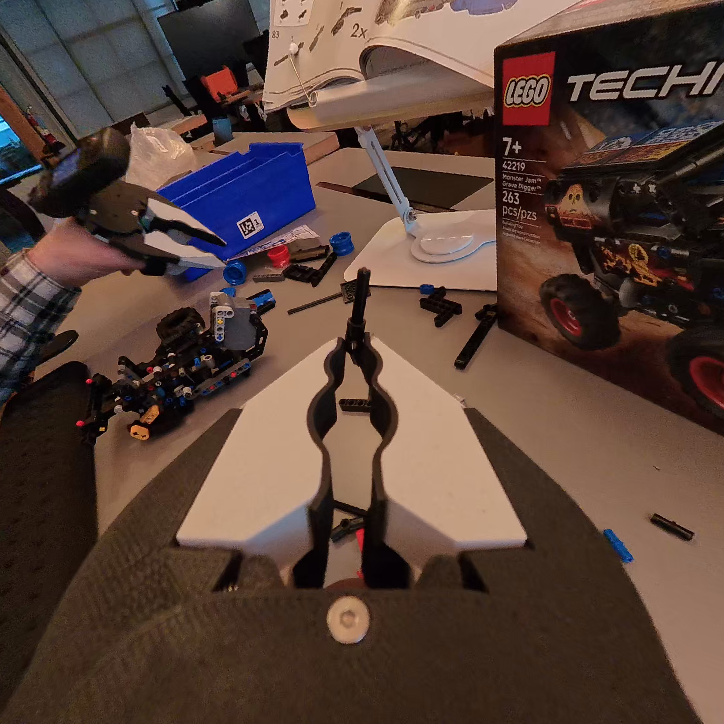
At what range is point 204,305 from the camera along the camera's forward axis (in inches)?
20.06

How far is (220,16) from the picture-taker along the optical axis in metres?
4.704

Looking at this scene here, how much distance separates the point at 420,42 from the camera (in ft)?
0.822

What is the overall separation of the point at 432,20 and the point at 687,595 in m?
0.361

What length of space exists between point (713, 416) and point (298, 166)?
2.034ft

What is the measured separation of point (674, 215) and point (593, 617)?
188 millimetres

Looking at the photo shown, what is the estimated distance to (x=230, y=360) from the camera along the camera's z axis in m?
0.352

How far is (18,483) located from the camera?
1.010 feet

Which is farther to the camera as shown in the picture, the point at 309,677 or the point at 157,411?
the point at 157,411

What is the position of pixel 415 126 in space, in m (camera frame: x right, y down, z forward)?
(0.367, -1.677, 2.621)

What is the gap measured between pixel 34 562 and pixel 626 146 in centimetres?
43.6

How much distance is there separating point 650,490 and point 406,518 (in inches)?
7.99

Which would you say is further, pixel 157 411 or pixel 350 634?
pixel 157 411

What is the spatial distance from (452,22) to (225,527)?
32.1cm

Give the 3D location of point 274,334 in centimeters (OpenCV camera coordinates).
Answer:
(-10.3, -3.1, 40.9)

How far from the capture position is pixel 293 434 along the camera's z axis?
0.085 meters

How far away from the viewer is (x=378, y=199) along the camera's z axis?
0.625 metres

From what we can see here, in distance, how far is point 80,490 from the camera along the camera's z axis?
0.292 meters

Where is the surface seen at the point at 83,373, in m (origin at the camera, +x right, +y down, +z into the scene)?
(-0.356, 0.016, 0.441)

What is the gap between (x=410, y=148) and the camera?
246.3 cm

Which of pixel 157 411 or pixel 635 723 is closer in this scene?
pixel 635 723
